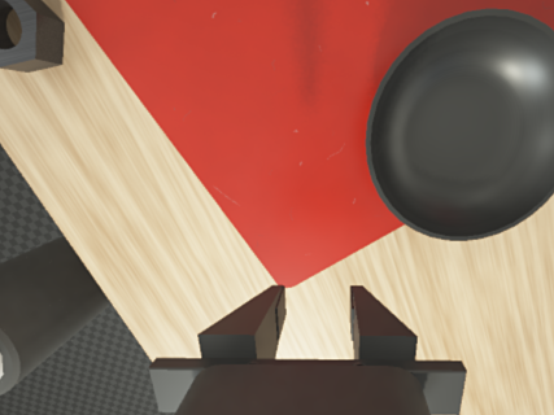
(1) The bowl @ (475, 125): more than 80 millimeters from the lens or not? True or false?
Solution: true
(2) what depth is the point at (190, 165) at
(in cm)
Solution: 23.6 centimeters
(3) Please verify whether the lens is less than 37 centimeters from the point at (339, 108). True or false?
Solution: true
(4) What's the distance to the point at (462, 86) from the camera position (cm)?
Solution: 19.5 centimeters
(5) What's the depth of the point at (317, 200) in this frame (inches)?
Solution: 9.0 inches
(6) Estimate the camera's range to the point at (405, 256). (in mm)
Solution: 230 millimeters
